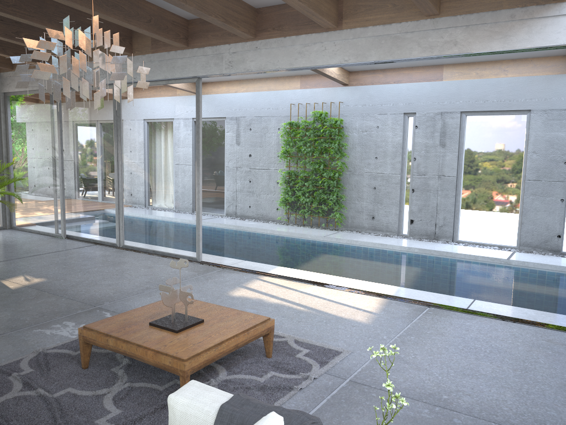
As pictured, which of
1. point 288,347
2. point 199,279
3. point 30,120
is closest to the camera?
point 288,347

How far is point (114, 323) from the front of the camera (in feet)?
12.5

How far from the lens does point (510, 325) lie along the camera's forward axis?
4956 millimetres

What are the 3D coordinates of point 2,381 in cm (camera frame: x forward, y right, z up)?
(356, -204, -122)

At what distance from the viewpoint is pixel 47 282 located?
6.19 meters

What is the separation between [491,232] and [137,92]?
6.74 meters

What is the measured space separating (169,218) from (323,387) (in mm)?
4789

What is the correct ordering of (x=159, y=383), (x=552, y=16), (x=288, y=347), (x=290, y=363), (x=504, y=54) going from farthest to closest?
(x=504, y=54) → (x=552, y=16) → (x=288, y=347) → (x=290, y=363) → (x=159, y=383)

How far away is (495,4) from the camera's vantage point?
4800mm

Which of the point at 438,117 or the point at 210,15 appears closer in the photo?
the point at 210,15

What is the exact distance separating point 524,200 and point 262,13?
5685 millimetres

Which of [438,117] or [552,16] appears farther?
[438,117]

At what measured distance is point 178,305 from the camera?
4.27m

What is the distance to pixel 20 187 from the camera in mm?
9788

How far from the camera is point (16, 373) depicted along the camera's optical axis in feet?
12.0

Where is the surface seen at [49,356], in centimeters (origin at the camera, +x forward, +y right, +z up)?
(400, -191, -117)

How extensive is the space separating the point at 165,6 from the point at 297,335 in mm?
4600

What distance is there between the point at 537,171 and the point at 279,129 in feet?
17.8

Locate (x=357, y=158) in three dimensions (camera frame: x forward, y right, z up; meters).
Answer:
(10.36, 1.57, 1.14)

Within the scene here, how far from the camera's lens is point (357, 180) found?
10406 mm

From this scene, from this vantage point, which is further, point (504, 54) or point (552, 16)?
point (504, 54)

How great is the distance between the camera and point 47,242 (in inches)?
343

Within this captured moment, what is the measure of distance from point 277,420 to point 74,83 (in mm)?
2069
